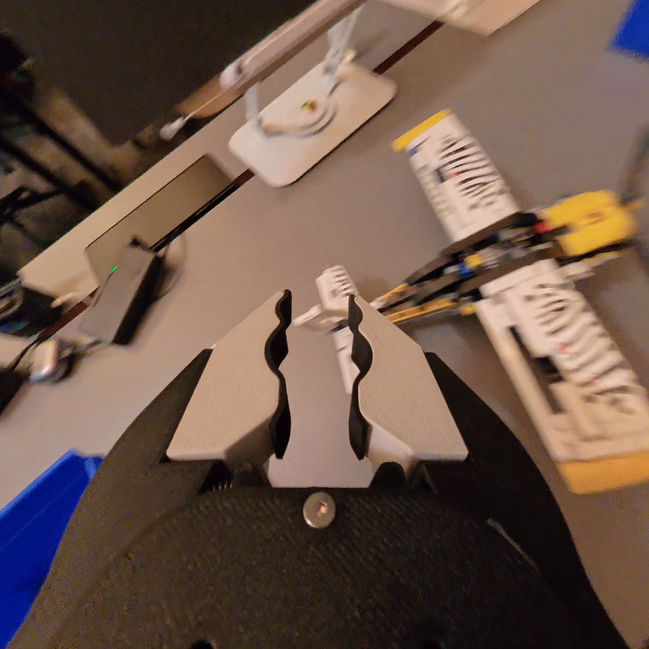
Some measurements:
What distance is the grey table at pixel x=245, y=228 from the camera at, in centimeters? 37.6 cm.
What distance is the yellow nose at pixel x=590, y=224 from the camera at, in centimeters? 17.8 cm.
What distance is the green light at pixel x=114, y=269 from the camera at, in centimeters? 36.1 cm.
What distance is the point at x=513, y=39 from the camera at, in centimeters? 37.3 cm.
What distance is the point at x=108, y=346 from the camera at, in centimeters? 36.3 cm.
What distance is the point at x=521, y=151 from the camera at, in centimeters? 31.5 cm.
